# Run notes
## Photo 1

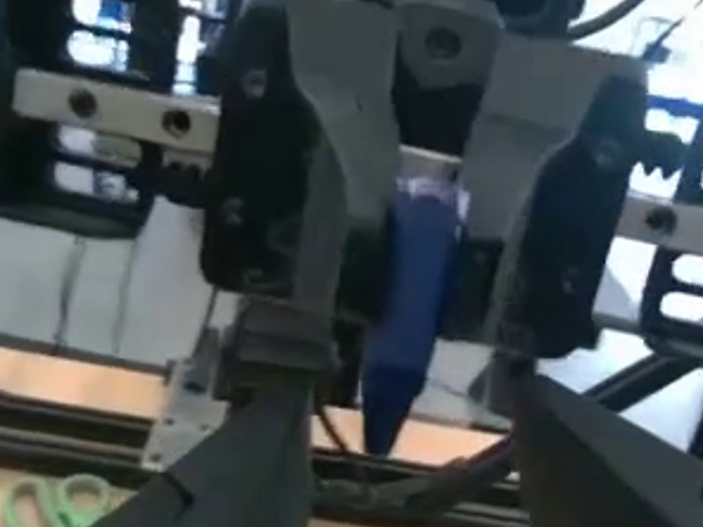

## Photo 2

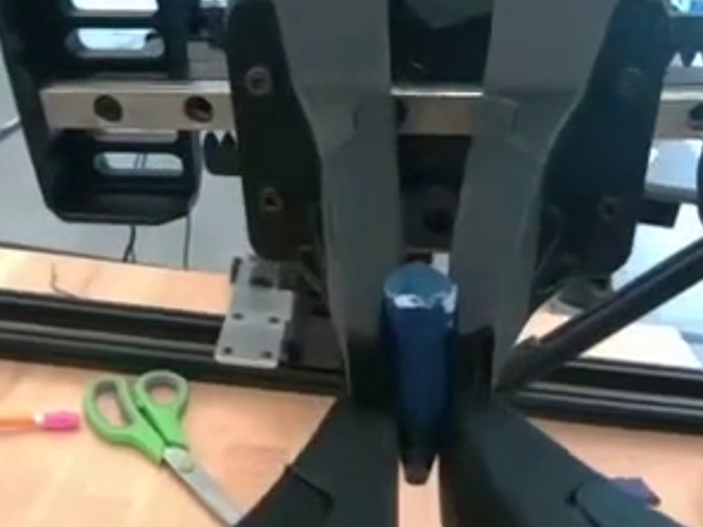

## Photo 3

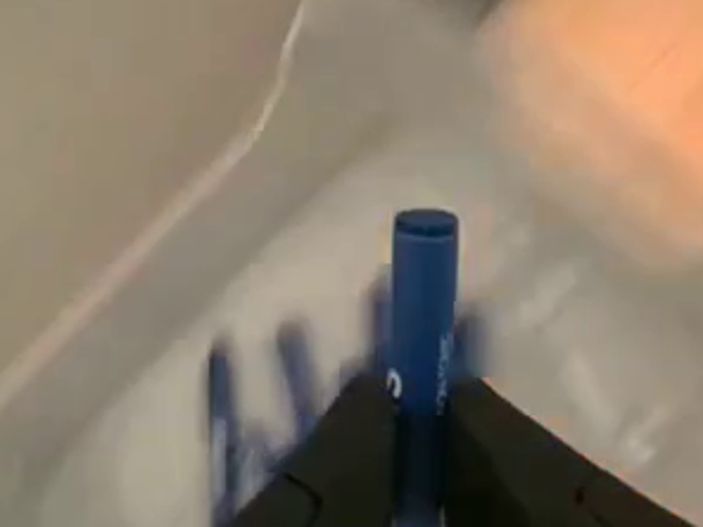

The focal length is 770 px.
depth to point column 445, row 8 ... 237 mm
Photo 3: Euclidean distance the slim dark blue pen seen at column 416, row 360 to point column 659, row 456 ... 153 mm
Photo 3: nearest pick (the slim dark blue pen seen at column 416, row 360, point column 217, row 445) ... the slim dark blue pen seen at column 416, row 360
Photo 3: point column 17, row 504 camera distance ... 238 mm
